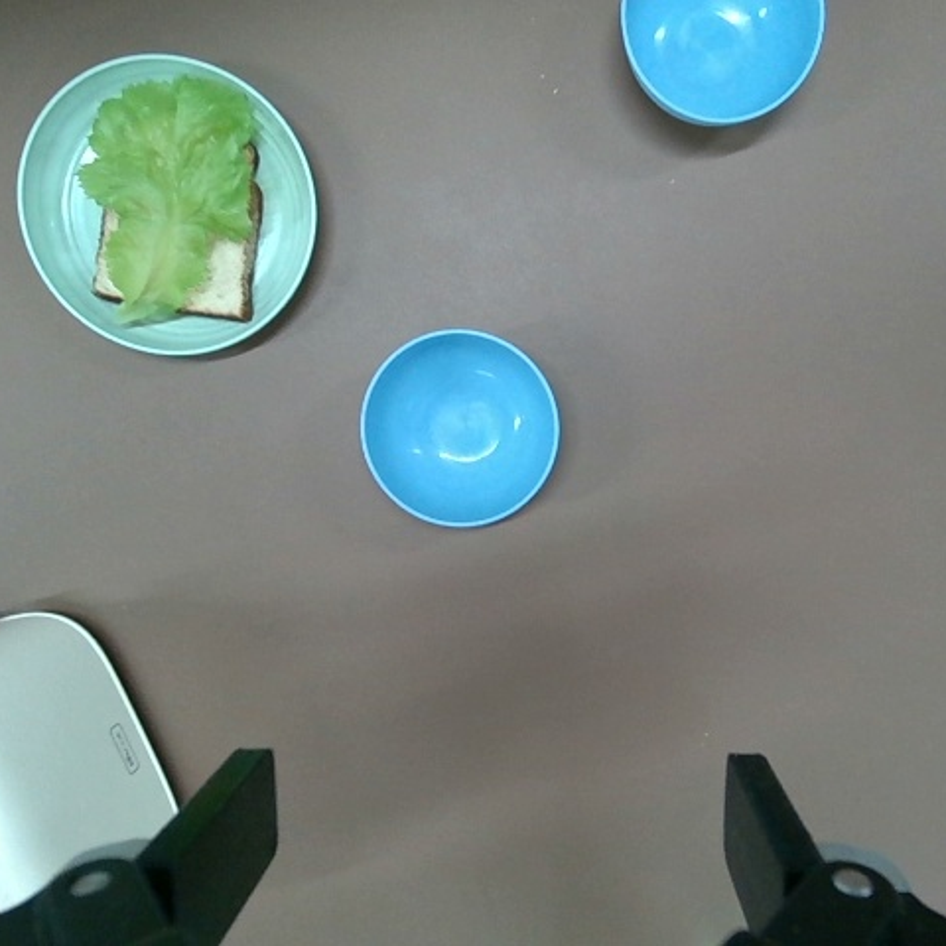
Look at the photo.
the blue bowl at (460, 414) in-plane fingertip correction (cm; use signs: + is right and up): (-5.8, +7.6)
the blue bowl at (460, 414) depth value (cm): 55.9
